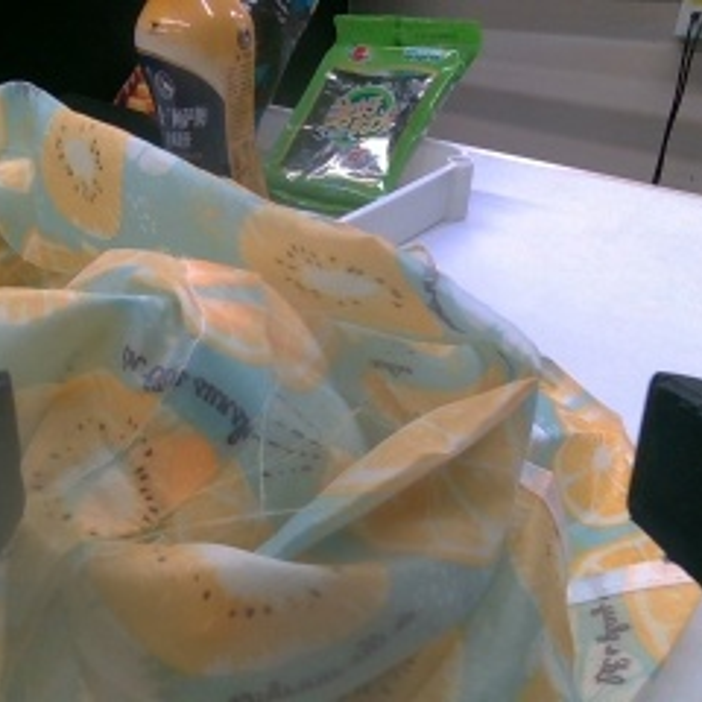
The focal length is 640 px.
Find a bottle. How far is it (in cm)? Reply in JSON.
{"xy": [194, 33], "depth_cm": 29.6}
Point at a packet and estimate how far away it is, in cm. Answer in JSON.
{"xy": [393, 65], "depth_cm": 42.7}
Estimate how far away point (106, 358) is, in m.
0.110
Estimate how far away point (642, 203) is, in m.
0.403
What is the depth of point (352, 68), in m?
0.445
